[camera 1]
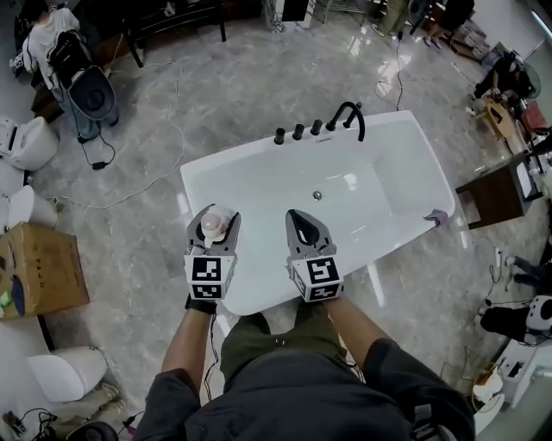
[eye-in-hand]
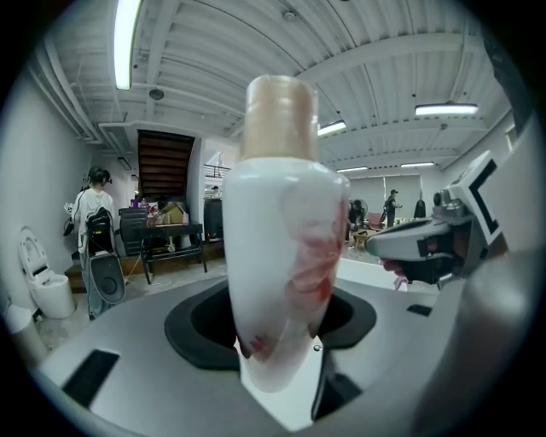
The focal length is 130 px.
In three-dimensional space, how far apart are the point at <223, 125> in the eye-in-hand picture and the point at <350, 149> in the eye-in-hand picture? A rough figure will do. 3.7 meters.
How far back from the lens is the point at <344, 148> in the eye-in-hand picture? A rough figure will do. 3.5 meters.
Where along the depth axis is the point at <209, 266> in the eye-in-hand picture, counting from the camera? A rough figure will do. 2.2 meters.
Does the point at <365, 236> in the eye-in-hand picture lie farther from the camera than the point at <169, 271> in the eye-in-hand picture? Yes.
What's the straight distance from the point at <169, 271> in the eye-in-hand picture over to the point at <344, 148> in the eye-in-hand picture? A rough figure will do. 5.4 meters.
